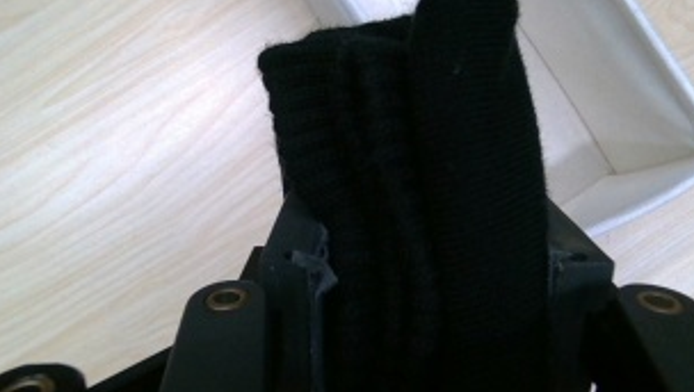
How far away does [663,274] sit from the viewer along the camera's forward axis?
28.7cm

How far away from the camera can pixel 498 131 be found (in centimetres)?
7.4

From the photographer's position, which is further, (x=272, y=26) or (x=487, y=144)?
(x=272, y=26)

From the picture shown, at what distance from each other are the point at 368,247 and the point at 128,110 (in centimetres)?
28.6

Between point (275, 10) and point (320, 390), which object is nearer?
point (320, 390)

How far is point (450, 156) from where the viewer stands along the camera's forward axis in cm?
7.4

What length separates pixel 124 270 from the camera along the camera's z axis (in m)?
0.31

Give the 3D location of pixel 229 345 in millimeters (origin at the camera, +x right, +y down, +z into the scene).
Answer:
(-15, 19, 65)

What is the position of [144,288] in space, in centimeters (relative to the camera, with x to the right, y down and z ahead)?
(-12.3, 5.7, 30.9)

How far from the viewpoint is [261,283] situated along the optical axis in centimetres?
8.0

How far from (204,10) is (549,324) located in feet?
1.02

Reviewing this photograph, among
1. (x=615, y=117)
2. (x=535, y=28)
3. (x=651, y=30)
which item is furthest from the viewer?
(x=535, y=28)

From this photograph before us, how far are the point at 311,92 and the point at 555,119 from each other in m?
0.25

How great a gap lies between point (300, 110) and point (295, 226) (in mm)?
20

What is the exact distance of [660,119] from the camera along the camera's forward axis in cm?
22.0

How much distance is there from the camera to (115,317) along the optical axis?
0.31 metres

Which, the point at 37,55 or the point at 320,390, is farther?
the point at 37,55

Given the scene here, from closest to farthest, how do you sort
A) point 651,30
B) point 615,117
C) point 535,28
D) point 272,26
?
point 651,30, point 615,117, point 535,28, point 272,26

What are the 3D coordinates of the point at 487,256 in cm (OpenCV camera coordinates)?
(2.1, 0.9, 7.4)

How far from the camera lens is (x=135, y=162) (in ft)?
1.04

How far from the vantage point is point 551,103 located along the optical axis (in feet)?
0.97

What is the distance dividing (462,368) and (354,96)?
46 mm

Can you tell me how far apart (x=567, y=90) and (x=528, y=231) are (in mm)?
250
